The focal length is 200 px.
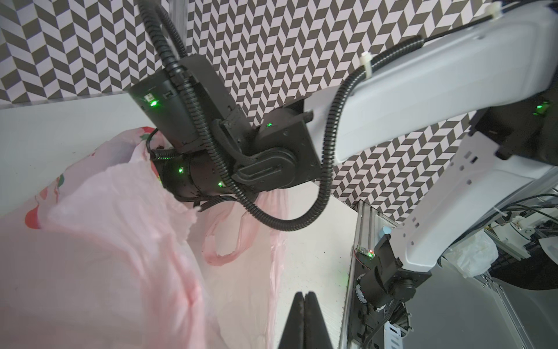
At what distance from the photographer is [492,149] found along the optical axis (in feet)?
0.600

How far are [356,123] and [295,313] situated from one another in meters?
0.130

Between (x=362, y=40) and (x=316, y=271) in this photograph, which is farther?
(x=362, y=40)

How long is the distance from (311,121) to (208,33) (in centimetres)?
58.9

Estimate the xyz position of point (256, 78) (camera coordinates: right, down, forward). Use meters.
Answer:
(-0.120, -0.301, 0.567)

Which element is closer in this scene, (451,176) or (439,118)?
(439,118)

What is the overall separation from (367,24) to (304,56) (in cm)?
15.5

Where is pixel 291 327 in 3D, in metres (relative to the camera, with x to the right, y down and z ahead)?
(-0.003, 0.045, 0.067)

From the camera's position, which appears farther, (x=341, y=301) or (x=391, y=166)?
(x=391, y=166)

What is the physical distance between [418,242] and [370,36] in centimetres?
43.4

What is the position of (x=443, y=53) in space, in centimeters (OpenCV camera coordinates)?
(9.9, -8.8, 13.4)

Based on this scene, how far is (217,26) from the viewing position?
1.738 feet

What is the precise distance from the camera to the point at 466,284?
1.962ft

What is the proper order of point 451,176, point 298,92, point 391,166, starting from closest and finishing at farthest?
1. point 451,176
2. point 298,92
3. point 391,166

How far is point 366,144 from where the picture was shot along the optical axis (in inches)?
6.37

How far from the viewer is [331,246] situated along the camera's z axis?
1.527ft

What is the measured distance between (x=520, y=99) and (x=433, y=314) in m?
0.489

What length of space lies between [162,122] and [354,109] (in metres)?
0.161

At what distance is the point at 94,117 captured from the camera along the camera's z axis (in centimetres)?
40.2

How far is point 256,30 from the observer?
0.508 metres

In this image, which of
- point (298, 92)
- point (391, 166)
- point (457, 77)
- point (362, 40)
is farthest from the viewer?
point (391, 166)

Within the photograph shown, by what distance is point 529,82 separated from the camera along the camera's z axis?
131mm

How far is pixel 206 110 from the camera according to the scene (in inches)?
6.59
